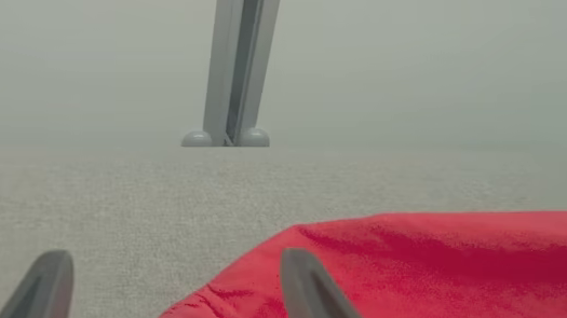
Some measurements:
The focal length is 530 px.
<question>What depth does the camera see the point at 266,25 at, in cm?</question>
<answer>Roughly 64.6 cm from the viewpoint.</answer>
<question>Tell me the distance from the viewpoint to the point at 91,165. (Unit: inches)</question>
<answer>The camera is 13.4 in from the point at 91,165.</answer>
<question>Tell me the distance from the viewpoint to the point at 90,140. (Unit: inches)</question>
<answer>Around 25.0 in.</answer>
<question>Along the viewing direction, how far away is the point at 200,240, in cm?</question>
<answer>Roughly 27.6 cm from the viewpoint.</answer>
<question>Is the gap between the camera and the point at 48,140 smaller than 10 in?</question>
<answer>Nope.</answer>
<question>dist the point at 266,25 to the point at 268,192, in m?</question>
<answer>Around 0.353 m.</answer>
